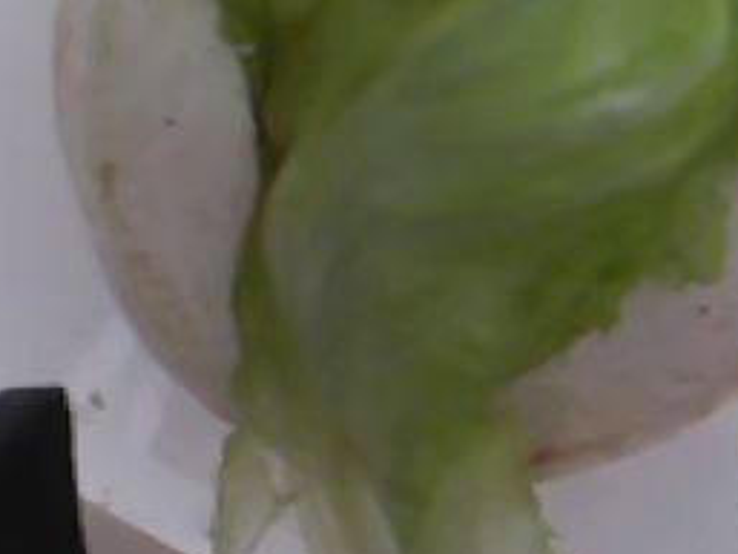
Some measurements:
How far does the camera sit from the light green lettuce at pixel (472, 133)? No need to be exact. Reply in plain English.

The depth is 130 mm.

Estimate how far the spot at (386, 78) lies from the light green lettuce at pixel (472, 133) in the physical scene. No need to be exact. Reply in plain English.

10 mm

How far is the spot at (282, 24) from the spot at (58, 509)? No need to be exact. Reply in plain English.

Just about 55 mm.

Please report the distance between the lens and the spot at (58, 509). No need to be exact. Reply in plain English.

The depth is 117 mm.

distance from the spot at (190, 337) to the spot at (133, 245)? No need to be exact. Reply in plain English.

Just about 14 mm.

